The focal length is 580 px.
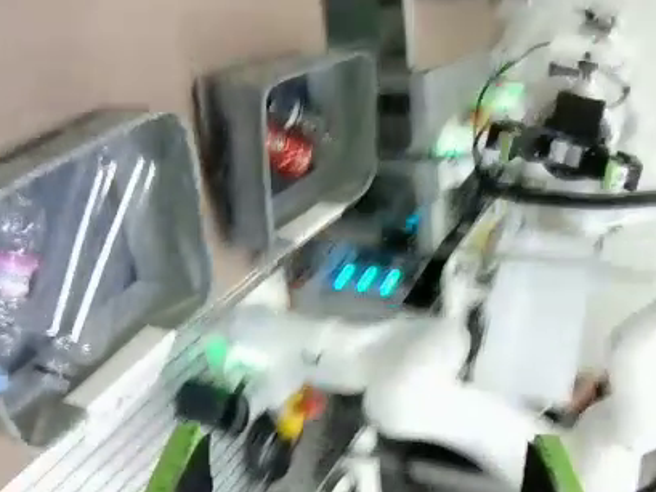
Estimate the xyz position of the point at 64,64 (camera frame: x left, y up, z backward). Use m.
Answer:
(0.259, 0.184, -0.520)

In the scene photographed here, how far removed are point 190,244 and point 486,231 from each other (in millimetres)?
1827

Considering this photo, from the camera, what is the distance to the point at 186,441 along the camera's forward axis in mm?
131

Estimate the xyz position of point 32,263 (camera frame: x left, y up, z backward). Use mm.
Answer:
(279, -12, -503)

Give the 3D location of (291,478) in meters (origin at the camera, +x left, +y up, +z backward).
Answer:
(0.083, -0.518, -1.227)

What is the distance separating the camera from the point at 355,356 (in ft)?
3.046

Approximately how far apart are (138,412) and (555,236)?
1.759 metres

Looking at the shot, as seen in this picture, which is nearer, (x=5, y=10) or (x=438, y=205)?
(x=5, y=10)

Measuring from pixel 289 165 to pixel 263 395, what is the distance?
443 millimetres

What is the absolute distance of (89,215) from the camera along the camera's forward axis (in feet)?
1.852

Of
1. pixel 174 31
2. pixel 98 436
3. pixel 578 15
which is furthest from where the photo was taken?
pixel 578 15

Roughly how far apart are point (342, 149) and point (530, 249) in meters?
1.245

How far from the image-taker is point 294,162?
0.817 meters

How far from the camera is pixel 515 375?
197.4 centimetres

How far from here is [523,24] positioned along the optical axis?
3.004 m

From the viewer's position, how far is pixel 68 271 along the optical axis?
0.549 m

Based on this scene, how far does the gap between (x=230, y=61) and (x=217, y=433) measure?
0.578m

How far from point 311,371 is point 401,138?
1142 mm

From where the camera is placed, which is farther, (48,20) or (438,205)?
(438,205)

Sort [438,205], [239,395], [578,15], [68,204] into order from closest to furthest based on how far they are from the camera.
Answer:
[68,204] → [239,395] → [438,205] → [578,15]

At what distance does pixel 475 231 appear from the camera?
222.1cm

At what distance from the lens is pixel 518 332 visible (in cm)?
194.6

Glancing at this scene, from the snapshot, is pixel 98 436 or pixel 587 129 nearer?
pixel 587 129
